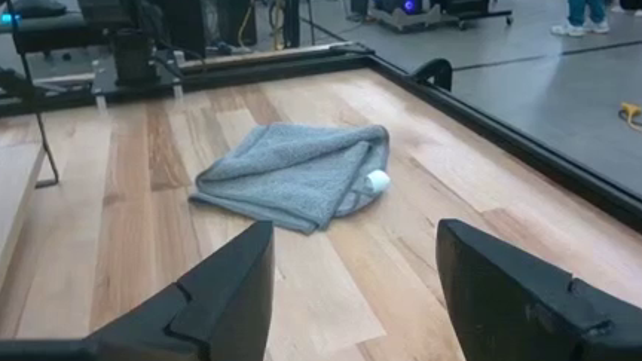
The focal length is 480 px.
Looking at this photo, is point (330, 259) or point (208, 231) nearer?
point (330, 259)

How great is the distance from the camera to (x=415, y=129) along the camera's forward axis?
56.7 cm

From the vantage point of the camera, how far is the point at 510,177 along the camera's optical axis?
46.6 centimetres

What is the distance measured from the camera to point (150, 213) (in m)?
0.428

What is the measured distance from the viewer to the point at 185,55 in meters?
0.831

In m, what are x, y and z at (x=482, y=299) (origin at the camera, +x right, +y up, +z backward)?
(0.028, -0.020, -0.085)

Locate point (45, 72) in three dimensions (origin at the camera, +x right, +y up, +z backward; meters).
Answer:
(-0.503, 0.198, -0.851)

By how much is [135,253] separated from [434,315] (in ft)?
0.749

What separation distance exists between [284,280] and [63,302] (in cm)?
15.3

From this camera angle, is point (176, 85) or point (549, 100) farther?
point (549, 100)

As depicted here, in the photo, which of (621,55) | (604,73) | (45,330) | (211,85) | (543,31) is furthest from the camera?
(543,31)

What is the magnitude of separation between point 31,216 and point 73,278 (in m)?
0.116

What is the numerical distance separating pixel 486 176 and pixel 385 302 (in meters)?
0.202

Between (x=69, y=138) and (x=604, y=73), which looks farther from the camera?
(x=604, y=73)

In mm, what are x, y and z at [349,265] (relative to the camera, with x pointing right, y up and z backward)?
(21, -62, -361)

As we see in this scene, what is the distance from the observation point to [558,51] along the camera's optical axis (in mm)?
3877

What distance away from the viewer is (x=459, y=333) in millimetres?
96

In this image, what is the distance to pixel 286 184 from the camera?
0.441 m

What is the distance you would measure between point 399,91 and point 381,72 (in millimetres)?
83

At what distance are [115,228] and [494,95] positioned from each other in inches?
118.42

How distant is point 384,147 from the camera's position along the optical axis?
50.6cm

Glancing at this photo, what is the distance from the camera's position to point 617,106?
2.871 meters

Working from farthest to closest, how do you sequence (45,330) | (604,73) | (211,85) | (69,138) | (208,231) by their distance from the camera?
(604,73), (211,85), (69,138), (208,231), (45,330)
